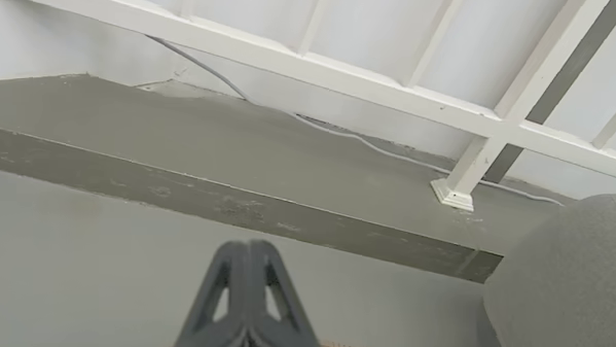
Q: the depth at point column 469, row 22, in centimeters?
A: 110.2 cm
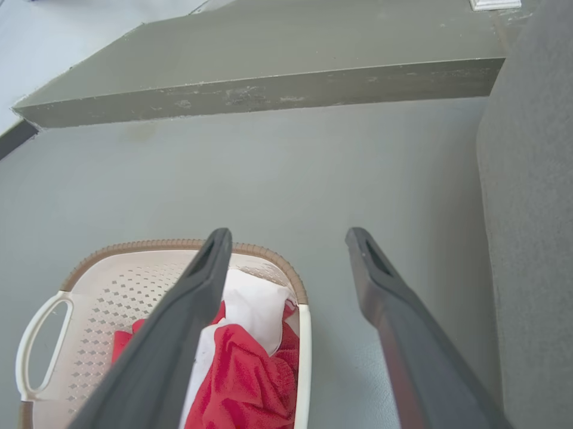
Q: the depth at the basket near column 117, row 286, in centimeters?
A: 35.6 cm
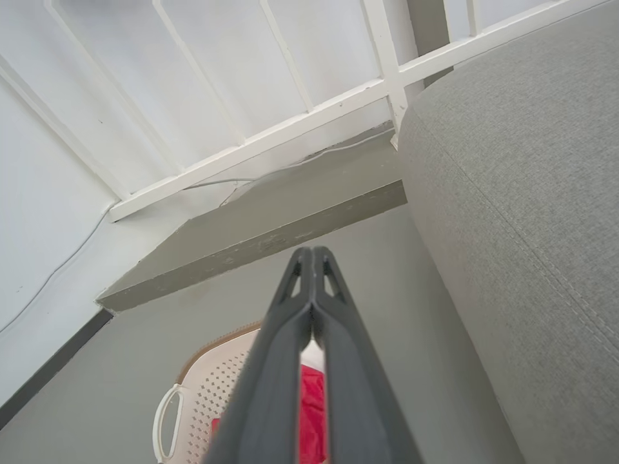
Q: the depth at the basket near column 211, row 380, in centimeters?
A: 52.5 cm
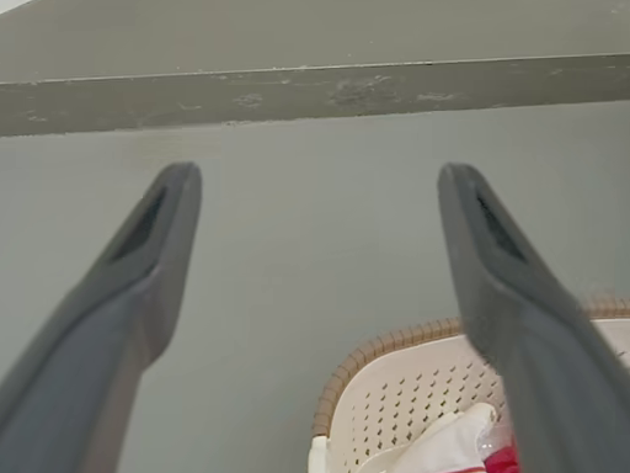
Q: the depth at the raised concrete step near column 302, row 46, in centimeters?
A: 67.2 cm
